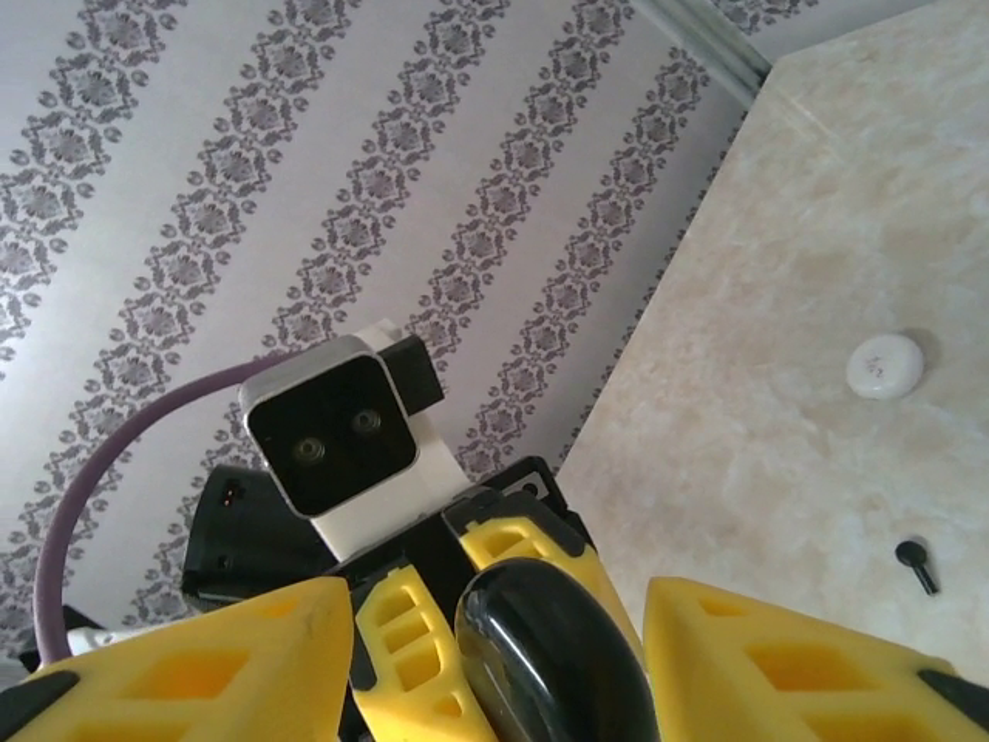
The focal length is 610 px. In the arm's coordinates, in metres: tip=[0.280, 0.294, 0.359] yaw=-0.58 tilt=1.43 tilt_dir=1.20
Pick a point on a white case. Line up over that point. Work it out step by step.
White case: at (884, 367)
Where the gripper would land: (498, 607)
Gap right in the image ≈ 0.009 m
Gap up in the image ≈ 0.273 m
Image right, in the arm's axes = (cos(yaw), sin(yaw)) = (cos(-0.58), sin(-0.58)) = (0.836, -0.548)
Image up, in the arm's axes = (-sin(yaw), cos(yaw)) = (0.548, 0.836)
Move = gap right · image right + gap up · image up = 0.009 · (0.836, -0.548) + 0.273 · (0.548, 0.836) = (0.157, 0.223) m
Goal = tip + move = (0.280, 0.294) + (0.157, 0.223) = (0.437, 0.517) m
Distance to move = √(0.157² + 0.223²) = 0.273 m
Lined up already (within 0.02 m)? 0.273 ≥ 0.02, so no
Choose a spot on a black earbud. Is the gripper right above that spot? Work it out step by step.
Black earbud: at (915, 565)
Where the gripper would land: (498, 607)
Gap right in the image ≈ -0.047 m, after correcting for the viewing angle (in raw pixels, the point is right of the landing spot)
Gap up in the image ≈ 0.152 m
Image right, in the arm's axes = (cos(yaw), sin(yaw)) = (cos(-0.58), sin(-0.58)) = (0.836, -0.548)
Image up, in the arm's axes = (-sin(yaw), cos(yaw)) = (0.548, 0.836)
Move = gap right · image right + gap up · image up = -0.047 · (0.836, -0.548) + 0.152 · (0.548, 0.836) = (0.044, 0.153) m
Goal = tip + move = (0.280, 0.294) + (0.044, 0.153) = (0.324, 0.447) m
Distance to move = √(0.044² + 0.153²) = 0.159 m
Lined up (within 0.02 m)? 0.159 ≥ 0.02, so no
